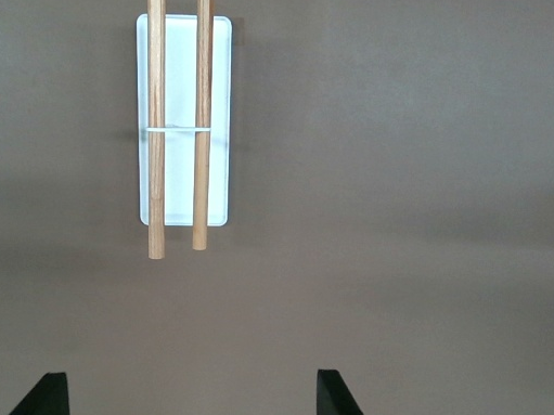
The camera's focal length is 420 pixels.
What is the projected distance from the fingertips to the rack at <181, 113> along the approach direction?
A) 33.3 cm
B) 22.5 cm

A)

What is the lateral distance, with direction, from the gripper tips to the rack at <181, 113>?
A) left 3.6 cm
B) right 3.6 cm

A)

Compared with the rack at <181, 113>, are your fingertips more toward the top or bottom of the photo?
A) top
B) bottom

B)

